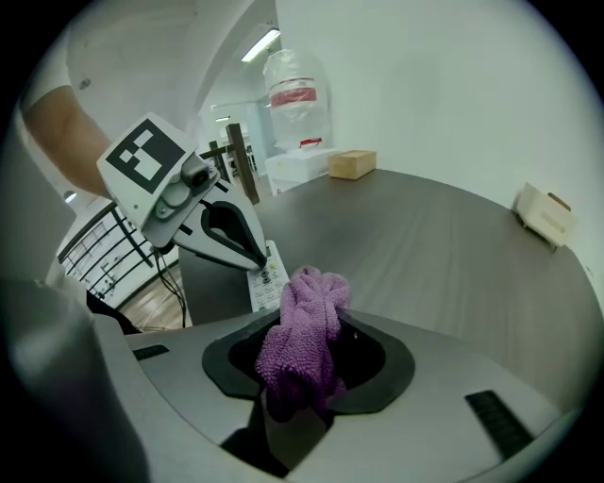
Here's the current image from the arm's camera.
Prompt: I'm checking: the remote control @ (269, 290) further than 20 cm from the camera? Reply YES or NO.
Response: NO.

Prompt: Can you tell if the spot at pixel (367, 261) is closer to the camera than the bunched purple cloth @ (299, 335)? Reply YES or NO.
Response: NO.

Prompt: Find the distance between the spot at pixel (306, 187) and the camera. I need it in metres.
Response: ~0.476 m.

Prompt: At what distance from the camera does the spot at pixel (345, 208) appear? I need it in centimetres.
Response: ~31.9 cm.

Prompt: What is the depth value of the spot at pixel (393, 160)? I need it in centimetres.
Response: ~53.1 cm.

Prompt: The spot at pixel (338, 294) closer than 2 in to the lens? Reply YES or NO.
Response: NO.

